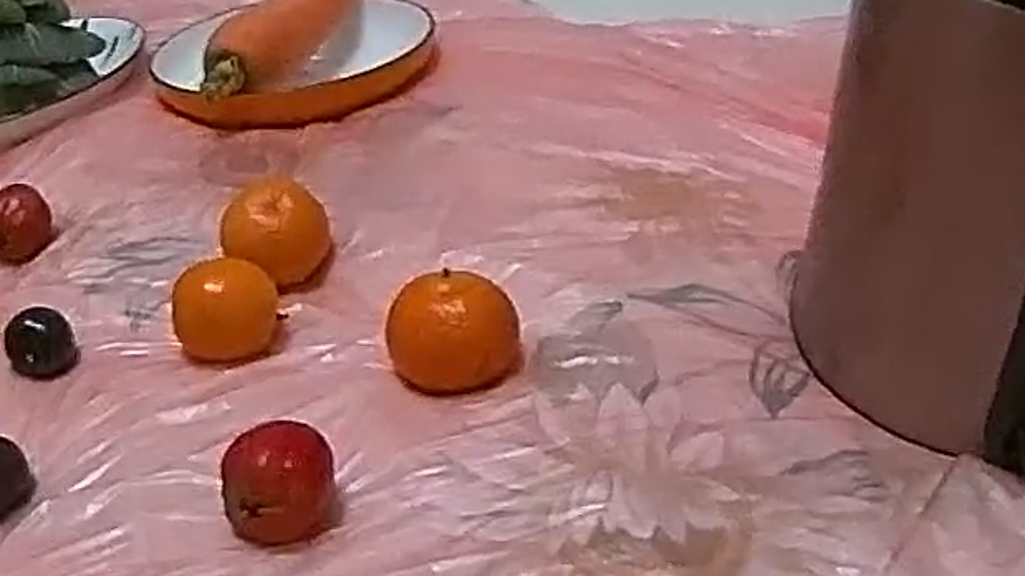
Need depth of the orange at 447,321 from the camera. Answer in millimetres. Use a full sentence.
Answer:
Looking through the camera, the orange at 447,321 is about 337 millimetres away.
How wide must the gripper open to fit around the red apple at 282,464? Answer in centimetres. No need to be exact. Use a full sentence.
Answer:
Width-wise, the red apple at 282,464 comes in at 3 centimetres.
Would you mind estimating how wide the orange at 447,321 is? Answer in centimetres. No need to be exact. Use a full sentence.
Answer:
The true width of the orange at 447,321 is 5 centimetres.
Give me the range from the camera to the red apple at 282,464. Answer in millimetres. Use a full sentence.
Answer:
From the lens, the red apple at 282,464 is about 280 millimetres away.
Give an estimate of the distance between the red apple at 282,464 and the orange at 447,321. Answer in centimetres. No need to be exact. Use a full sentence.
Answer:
As the crow flies, the red apple at 282,464 to the orange at 447,321 is 8 centimetres.
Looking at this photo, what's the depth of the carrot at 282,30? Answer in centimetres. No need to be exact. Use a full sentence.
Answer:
The camera sees the carrot at 282,30 at a depth of 55 centimetres.
